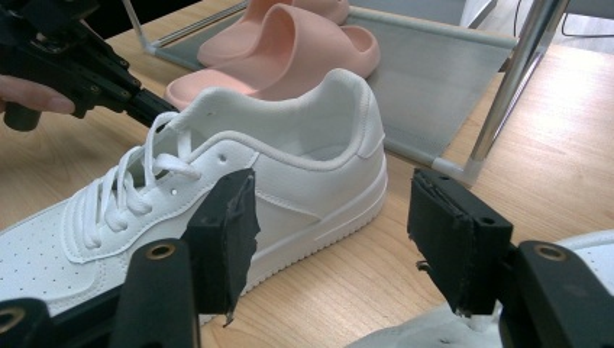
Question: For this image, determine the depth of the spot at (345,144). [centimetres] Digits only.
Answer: 23.1

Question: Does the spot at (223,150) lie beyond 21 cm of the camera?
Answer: No

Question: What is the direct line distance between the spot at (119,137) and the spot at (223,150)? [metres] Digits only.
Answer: 0.243

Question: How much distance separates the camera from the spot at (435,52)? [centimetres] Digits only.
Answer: 40.2

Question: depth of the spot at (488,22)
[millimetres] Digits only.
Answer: 1901

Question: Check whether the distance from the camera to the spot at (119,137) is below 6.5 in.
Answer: No

